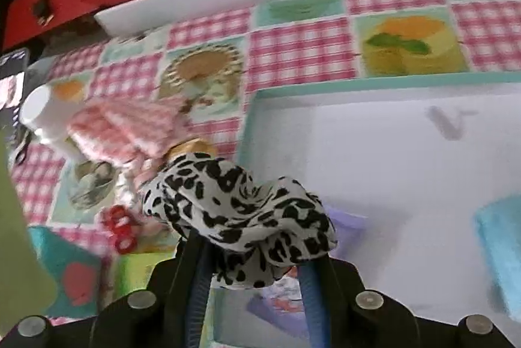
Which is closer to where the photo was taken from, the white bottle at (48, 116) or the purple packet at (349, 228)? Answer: The purple packet.
